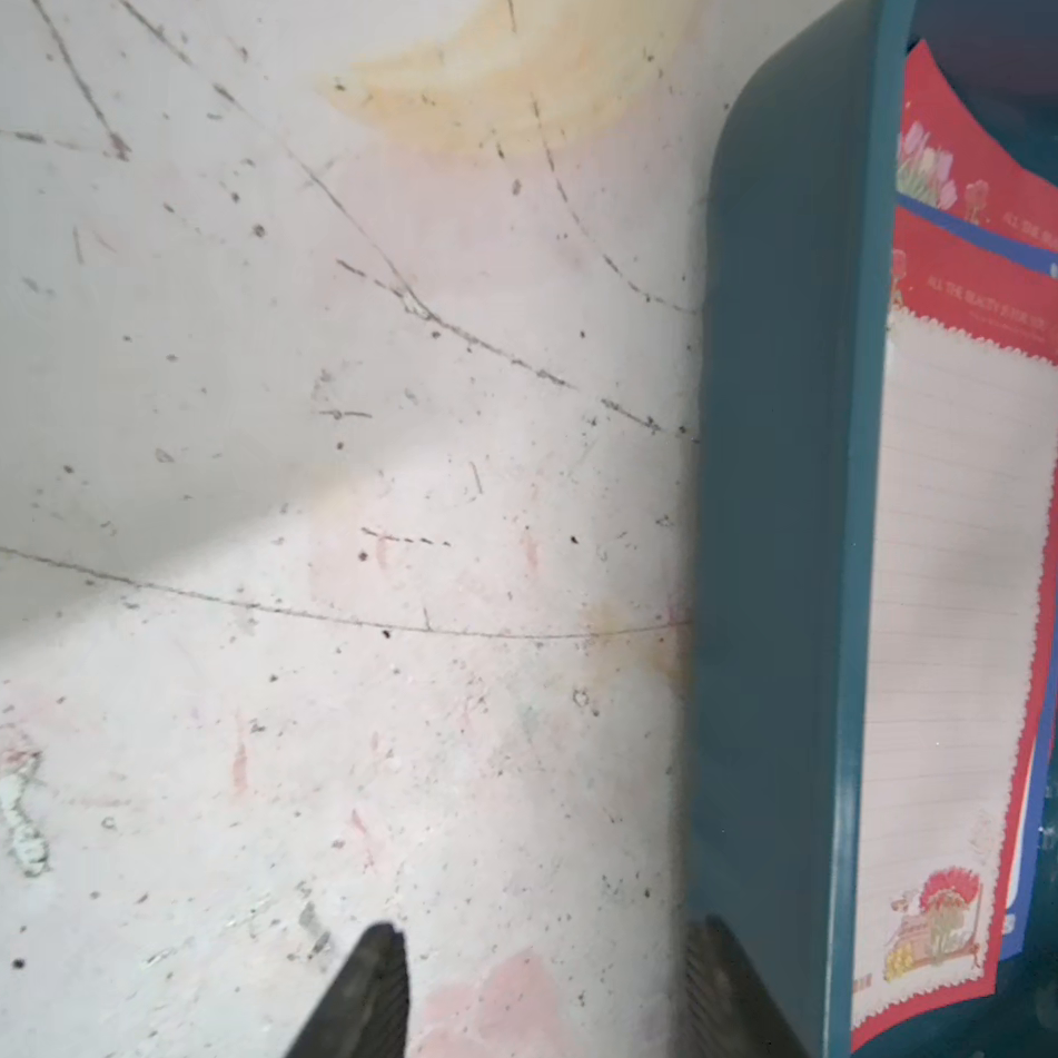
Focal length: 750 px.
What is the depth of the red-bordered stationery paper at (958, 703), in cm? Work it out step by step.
Physical size ≈ 25.0 cm
Edges: (934, 1008), (994, 255)
Size in pixels = sqrt((994 - 934)^2 + (1008 - 255)^2) = 755 px
Depth = focal length * physical size / size in pixels = 750 * 25.0 / 755 = 24.8 cm
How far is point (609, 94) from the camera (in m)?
0.188
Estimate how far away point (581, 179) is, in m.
0.186
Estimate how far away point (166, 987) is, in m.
0.156
